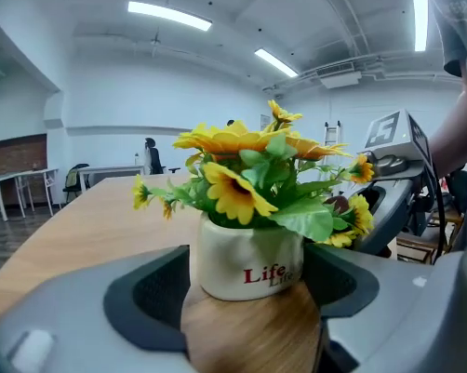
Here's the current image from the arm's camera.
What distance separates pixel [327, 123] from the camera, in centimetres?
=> That's 309.9 centimetres.
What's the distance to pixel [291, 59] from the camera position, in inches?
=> I'd say 98.6 inches.
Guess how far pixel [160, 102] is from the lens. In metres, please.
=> Around 2.526 metres.
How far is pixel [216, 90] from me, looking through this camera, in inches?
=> I'd say 120.7 inches.
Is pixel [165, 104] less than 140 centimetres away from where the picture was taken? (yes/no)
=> no
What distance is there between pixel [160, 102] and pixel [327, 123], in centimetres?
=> Approximately 413.2 centimetres.
